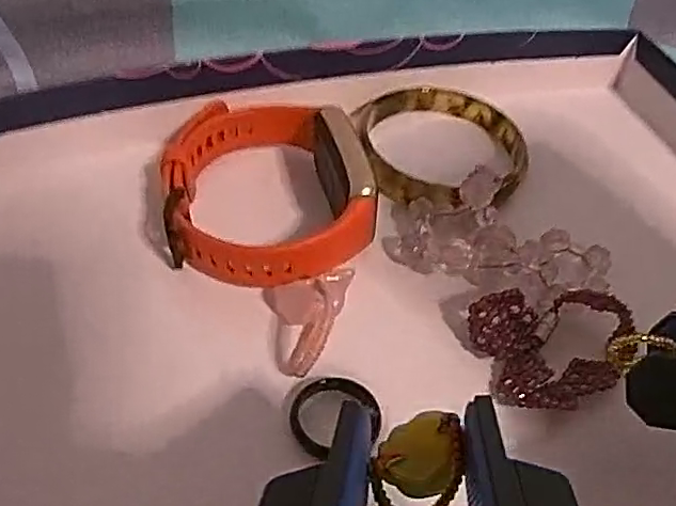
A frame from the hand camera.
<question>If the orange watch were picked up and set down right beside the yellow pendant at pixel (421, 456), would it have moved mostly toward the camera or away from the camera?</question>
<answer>Toward the camera.</answer>
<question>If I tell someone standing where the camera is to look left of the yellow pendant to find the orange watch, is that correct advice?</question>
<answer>Yes.</answer>
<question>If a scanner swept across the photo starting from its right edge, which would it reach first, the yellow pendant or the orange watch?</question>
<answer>The yellow pendant.</answer>
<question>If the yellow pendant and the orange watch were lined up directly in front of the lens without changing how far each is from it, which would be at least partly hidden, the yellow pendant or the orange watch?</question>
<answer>The orange watch.</answer>
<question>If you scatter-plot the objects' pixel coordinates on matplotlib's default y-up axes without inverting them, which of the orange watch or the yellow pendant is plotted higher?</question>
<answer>The yellow pendant.</answer>
